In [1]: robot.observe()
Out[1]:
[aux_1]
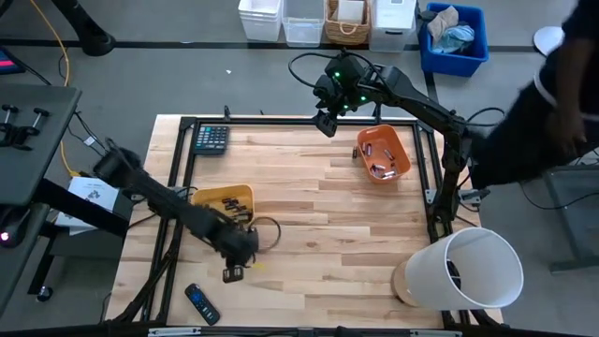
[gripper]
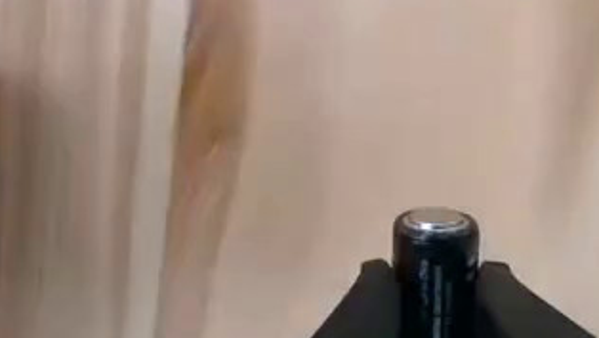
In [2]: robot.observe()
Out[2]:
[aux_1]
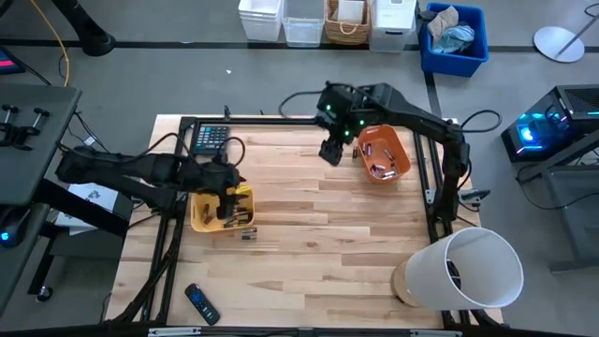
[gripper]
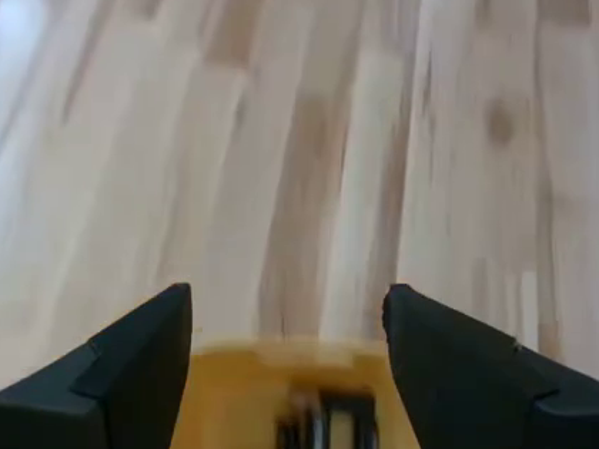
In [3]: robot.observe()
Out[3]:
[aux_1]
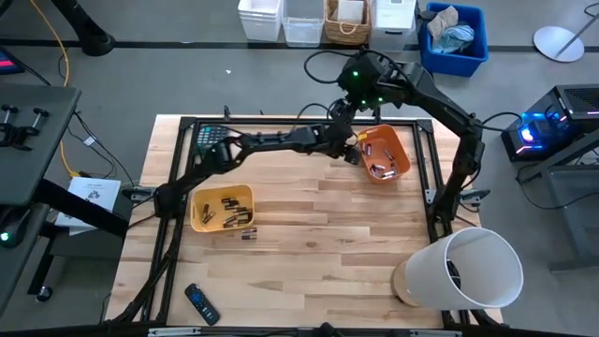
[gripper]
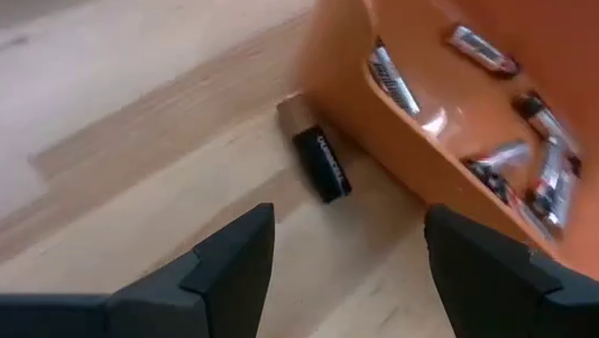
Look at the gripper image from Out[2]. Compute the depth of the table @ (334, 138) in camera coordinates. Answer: 35 cm, roughly.
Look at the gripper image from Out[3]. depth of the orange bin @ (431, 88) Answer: 20 cm from the camera.
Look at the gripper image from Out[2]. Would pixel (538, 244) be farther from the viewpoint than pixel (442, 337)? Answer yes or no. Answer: yes
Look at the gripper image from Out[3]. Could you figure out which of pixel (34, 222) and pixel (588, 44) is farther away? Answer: Pixel (588, 44), it's more distant.
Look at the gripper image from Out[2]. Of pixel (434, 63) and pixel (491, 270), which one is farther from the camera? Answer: Pixel (434, 63).
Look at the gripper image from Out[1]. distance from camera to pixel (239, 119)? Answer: I'd say 15 cm.
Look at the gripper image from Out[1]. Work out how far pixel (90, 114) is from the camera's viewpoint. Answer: About 14 cm from the camera.
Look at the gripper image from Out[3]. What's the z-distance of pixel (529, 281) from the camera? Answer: Around 6 cm.
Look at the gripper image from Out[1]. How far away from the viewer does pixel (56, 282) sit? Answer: Pixel (56, 282) sits about 15 cm away.
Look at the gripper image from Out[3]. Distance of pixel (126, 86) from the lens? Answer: Depth: 14 cm.
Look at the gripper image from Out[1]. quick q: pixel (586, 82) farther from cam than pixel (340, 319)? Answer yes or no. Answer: yes
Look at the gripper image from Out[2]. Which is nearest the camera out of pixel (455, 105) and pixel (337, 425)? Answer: Pixel (337, 425) is in front.
